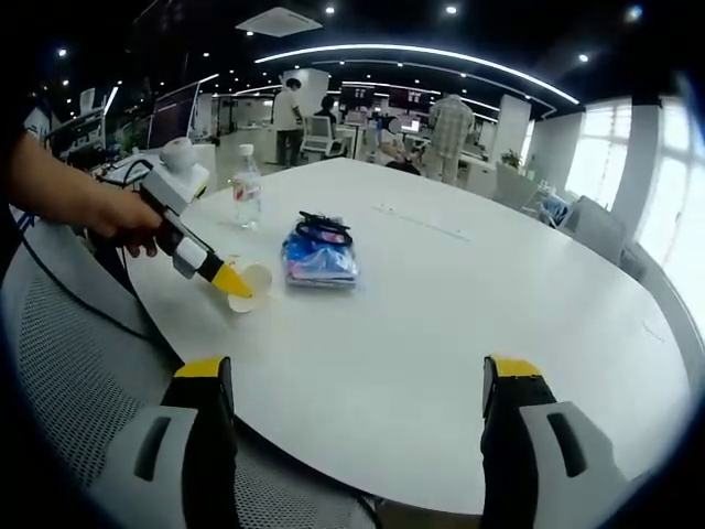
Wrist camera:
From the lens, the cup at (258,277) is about 26.9 cm away.
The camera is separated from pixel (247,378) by 20.9 cm.
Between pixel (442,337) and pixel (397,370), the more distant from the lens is pixel (442,337).
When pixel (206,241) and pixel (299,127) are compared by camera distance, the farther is pixel (299,127).
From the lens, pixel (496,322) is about 32.0 cm away.
